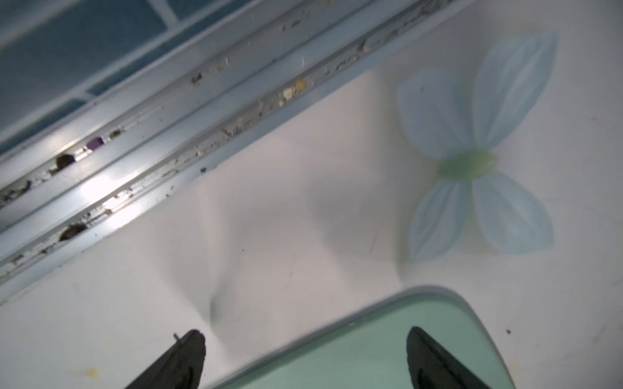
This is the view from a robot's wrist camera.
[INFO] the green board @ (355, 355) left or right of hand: Right
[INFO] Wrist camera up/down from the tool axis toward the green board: Down
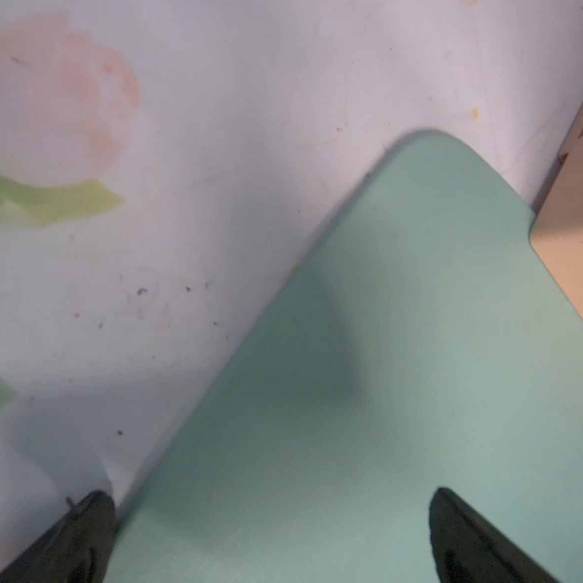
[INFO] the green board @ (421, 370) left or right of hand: Right
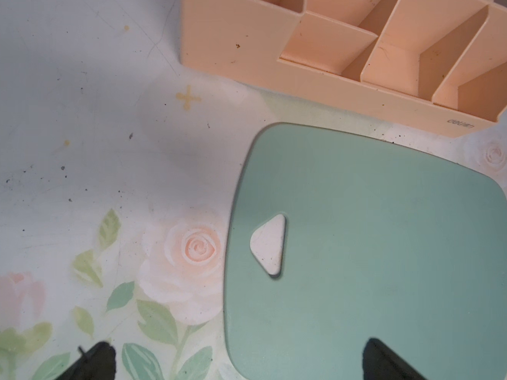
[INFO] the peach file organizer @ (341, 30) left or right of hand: Right
